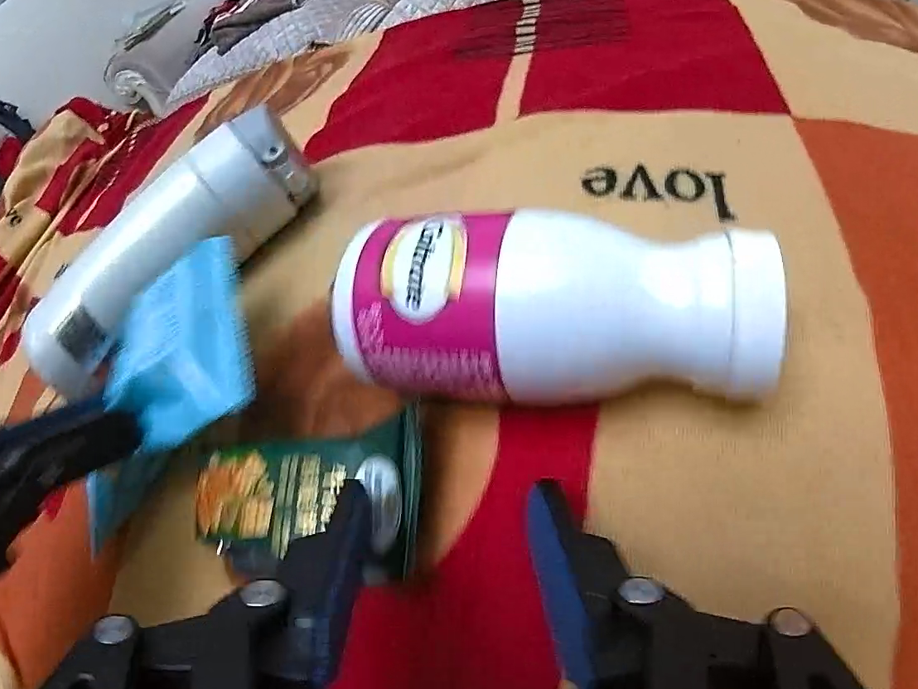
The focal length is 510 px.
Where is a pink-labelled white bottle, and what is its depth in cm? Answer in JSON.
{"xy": [524, 307], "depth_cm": 10.8}
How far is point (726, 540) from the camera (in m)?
0.102
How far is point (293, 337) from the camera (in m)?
0.196
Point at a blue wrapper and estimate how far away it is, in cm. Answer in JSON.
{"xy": [179, 371], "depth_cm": 14.6}
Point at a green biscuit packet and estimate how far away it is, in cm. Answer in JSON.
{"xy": [267, 494], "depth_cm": 13.8}
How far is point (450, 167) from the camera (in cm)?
21.5
